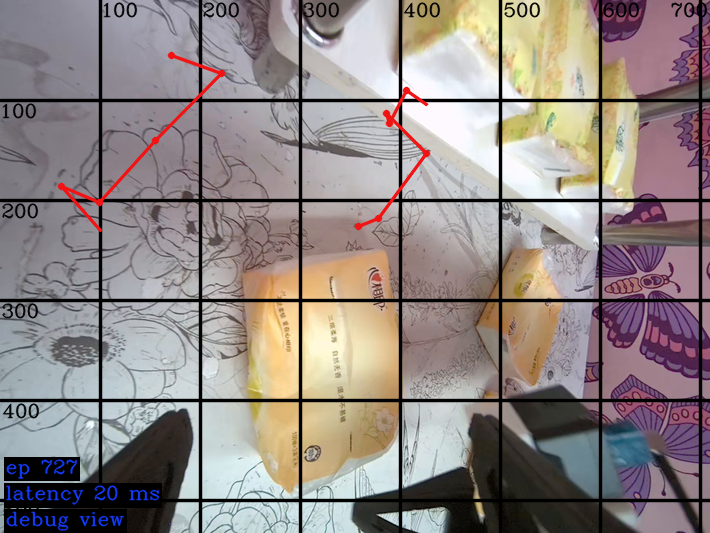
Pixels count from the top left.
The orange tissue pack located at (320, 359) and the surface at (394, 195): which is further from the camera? It would be the surface at (394, 195).
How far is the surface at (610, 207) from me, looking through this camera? About 0.342 meters from the camera.
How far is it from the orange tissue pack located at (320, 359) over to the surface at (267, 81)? About 0.167 meters apart.
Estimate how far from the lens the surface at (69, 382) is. 0.138 meters from the camera.
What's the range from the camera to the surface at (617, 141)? The depth is 0.327 meters.
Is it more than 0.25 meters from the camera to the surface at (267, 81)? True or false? False.
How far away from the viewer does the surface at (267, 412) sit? It's about 0.164 meters away.
